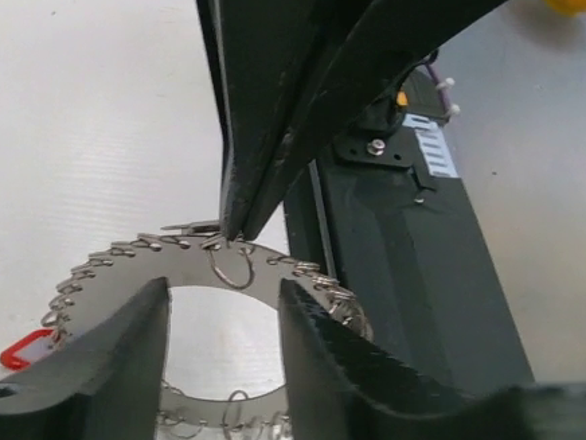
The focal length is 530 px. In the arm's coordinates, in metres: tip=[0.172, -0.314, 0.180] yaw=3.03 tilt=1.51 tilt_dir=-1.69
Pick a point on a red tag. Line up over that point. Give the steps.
Red tag: at (34, 346)
Going straight down, the gripper lands at: (146, 437)
Offset right in the image ≈ -0.066 m
Offset up in the image ≈ 0.042 m
Image right, in the arm's axes = (cos(yaw), sin(yaw)) = (cos(3.03), sin(3.03)) = (-0.994, 0.111)
Image up, in the arm's axes = (-sin(yaw), cos(yaw)) = (-0.111, -0.994)
Move = offset right · image right + offset up · image up = -0.066 · (-0.994, 0.111) + 0.042 · (-0.111, -0.994) = (0.061, -0.049) m
Target = tip + move = (0.172, -0.314) + (0.061, -0.049) = (0.233, -0.363) m
Distance to move = √(0.061² + (-0.049)²) = 0.078 m
Lined up before the move (within 0.02 m)? 0.078 ≥ 0.02, so no
